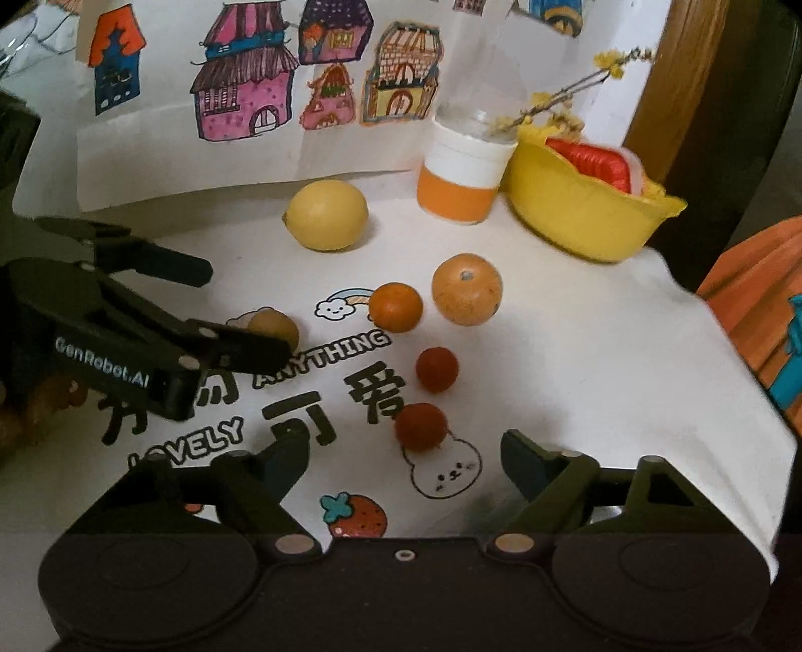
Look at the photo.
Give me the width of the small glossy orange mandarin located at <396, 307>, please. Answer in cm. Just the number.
3.4
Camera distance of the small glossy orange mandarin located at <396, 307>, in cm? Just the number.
22.4
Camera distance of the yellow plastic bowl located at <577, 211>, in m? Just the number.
0.306
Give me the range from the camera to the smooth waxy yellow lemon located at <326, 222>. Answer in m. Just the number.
0.251
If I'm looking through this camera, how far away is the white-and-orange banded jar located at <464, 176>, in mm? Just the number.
312
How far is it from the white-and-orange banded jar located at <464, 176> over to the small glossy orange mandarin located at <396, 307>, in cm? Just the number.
16.7
